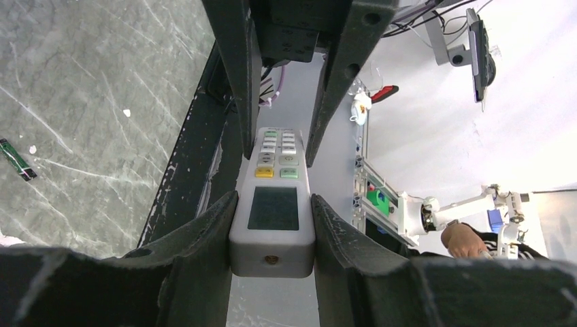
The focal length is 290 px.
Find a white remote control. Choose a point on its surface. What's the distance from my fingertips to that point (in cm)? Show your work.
Where the fingertips would meet: at (275, 199), depth: about 14.9 cm
White remote control: at (271, 236), depth: about 11.1 cm
Forward = object depth - fingertip depth = 11.1 - 14.9 = -3.8 cm
Right of the fingertips: about 0.0 cm
Down from the fingertips: about 0.9 cm
Total distance = sqrt(forward^2 + right^2 + down^2) = sqrt((-3.8)^2 + 0.0^2 + 0.9^2) = 3.9 cm
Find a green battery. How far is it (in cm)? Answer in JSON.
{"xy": [20, 166], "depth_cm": 27.5}
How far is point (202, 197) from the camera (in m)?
0.43
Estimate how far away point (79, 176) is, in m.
0.32
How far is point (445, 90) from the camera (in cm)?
119.5
